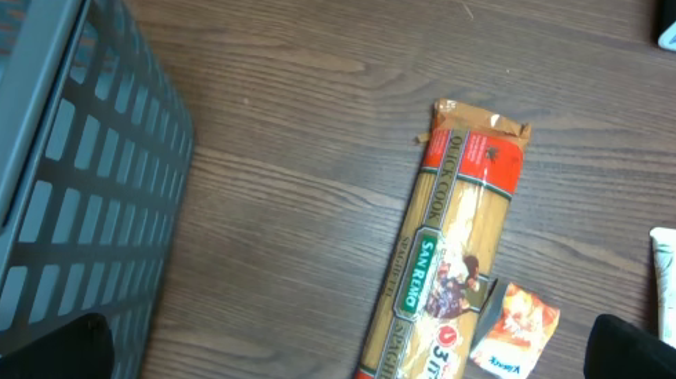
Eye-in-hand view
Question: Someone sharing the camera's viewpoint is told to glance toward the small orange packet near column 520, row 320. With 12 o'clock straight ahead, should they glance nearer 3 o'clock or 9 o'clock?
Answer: 3 o'clock.

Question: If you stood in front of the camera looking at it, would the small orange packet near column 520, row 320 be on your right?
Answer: No.

